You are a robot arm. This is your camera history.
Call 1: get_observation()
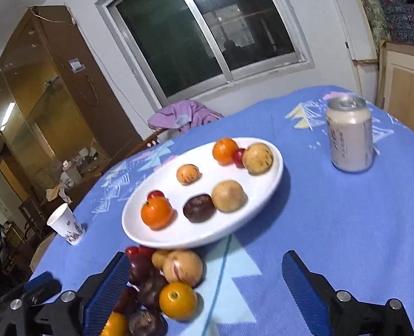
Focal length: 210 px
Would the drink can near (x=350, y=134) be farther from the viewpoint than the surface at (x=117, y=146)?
no
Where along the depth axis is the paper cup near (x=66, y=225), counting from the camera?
37.9 centimeters
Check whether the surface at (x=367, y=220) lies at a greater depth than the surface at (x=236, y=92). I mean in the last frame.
no
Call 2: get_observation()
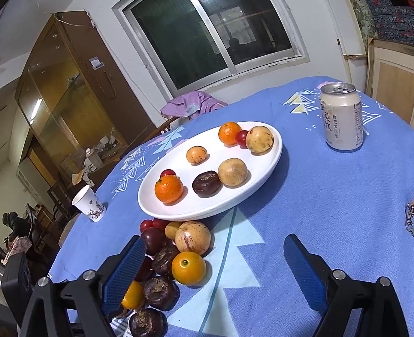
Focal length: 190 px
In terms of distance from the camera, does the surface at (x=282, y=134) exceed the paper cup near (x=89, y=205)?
no
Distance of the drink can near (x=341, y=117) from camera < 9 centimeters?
no
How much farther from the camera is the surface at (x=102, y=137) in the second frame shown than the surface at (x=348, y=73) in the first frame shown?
55.6 centimeters
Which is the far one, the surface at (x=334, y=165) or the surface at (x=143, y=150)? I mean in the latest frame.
the surface at (x=143, y=150)
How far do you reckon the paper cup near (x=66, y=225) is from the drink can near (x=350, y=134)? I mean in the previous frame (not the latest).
54.6 centimeters
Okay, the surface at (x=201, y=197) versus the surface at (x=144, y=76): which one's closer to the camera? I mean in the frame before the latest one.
the surface at (x=201, y=197)
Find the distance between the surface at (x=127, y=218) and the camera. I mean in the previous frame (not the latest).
29.5 centimeters
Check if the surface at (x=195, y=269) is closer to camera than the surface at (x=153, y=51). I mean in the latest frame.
yes
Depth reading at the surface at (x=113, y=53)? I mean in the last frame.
121.9 centimeters
